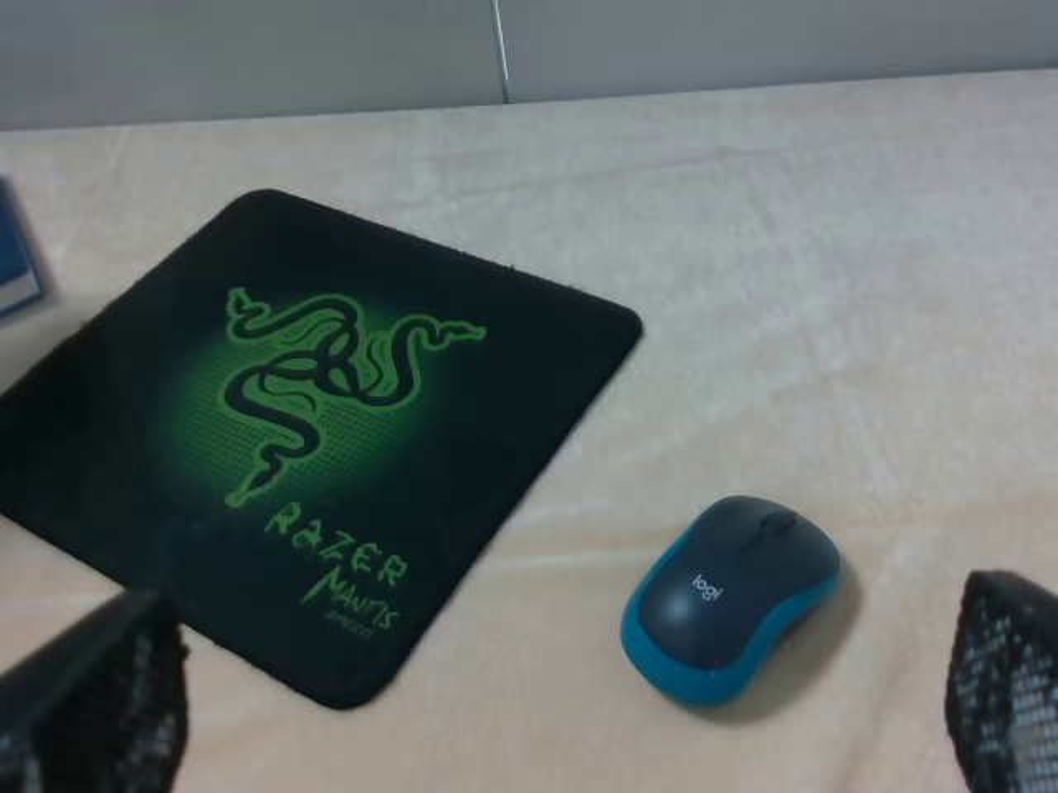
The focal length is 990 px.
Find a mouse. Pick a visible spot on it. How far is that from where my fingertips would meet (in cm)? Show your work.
Where the fingertips would meet: at (565, 657), depth ≈ 12.0 cm
Mouse: at (751, 569), depth ≈ 37.5 cm
Ahead = object depth − fingertip depth = 37.5 − 12.0 = 25.5 cm
Right of the fingertips ≈ 8.0 cm
Down from the fingertips ≈ 3.2 cm
Distance = √(ahead² + right² + down²) = √(25.5² + 8.0² + 3.2²) = 26.9 cm
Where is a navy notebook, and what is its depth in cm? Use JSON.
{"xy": [27, 284], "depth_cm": 59.1}
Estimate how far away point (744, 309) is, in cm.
52.2
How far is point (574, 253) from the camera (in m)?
0.568
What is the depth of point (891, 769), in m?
0.356
